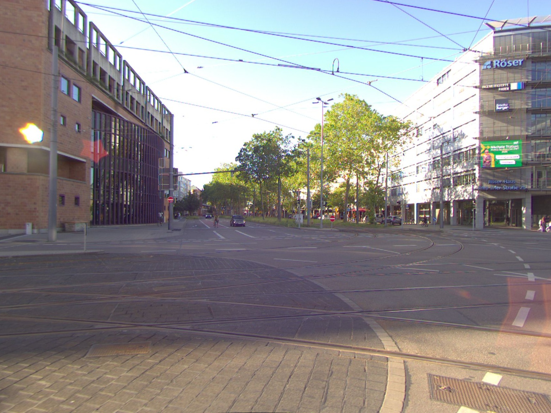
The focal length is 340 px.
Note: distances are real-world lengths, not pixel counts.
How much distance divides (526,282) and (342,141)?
45610mm

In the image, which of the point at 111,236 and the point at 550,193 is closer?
the point at 111,236

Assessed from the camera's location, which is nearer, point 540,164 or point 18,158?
point 18,158

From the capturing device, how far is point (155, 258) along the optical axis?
34.9 ft

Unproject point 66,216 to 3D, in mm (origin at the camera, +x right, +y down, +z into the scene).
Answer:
(-18467, 836, 29002)

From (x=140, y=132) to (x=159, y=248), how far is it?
102 feet

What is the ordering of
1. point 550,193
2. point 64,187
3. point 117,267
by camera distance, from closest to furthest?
point 117,267
point 64,187
point 550,193

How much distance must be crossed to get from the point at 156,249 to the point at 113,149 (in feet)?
90.4

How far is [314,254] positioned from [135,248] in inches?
285

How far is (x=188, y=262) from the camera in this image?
10007mm

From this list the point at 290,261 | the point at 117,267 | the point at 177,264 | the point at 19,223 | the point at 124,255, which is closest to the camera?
the point at 117,267

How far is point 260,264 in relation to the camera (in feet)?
32.6

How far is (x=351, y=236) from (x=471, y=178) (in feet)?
113

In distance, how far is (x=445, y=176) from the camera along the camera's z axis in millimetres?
54347

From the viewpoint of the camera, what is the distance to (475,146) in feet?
154

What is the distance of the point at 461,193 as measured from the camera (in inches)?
1954

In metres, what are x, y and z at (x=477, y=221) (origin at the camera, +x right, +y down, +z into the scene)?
(26.80, 1.86, 46.46)

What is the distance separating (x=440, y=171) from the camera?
4795 centimetres

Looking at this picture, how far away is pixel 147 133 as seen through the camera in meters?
42.2

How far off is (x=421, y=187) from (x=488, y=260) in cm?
5377

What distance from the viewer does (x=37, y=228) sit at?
82.8 feet

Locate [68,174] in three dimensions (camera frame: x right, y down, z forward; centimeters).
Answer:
(-2016, -297, 3198)

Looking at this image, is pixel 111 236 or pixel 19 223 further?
pixel 19 223
